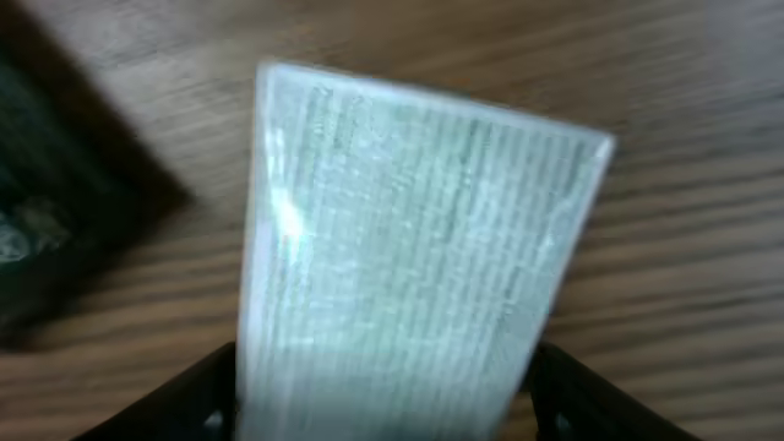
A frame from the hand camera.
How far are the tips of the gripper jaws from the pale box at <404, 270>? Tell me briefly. Something like 3.0 cm.
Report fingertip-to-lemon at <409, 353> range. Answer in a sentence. I can't see the lemon here.
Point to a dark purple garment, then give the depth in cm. The camera can't see the dark purple garment from here.
